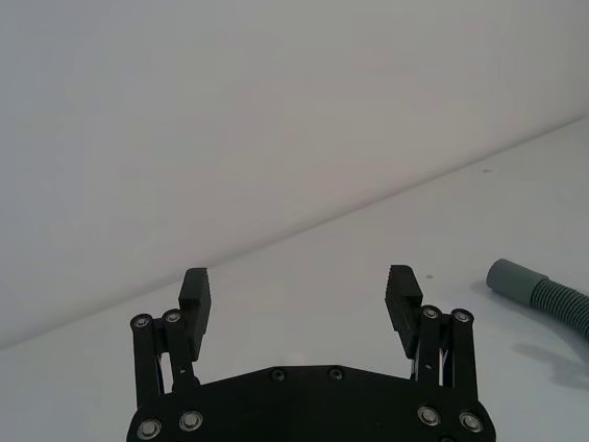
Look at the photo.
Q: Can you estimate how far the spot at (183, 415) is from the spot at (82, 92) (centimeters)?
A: 33.1
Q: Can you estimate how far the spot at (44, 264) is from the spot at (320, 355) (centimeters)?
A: 28.3
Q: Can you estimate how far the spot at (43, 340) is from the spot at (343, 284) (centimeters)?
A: 31.2
